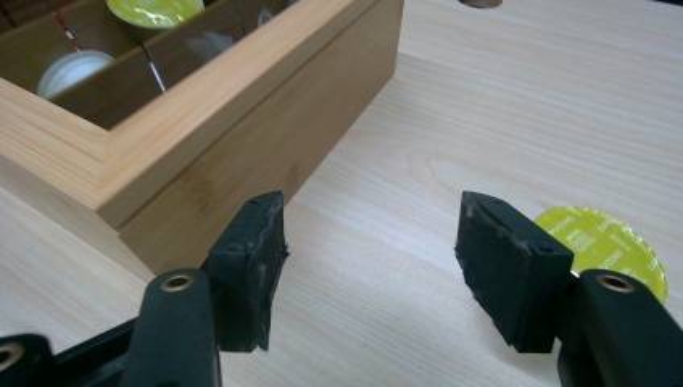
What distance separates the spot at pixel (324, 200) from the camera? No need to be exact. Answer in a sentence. The distance between the lens and the spot at pixel (324, 200) is 8in.
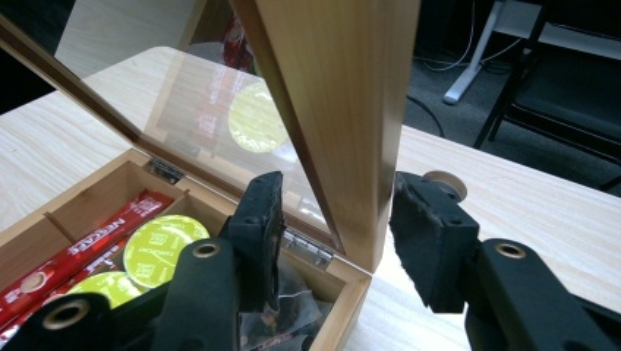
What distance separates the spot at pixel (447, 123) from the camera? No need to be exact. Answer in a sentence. The distance between the lens and the spot at pixel (447, 123) is 58in.
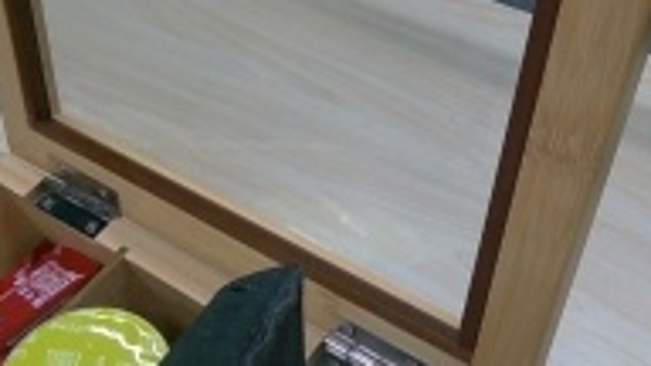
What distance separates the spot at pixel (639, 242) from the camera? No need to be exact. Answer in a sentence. The distance between the lens and the spot at pixel (639, 242) is 13in.
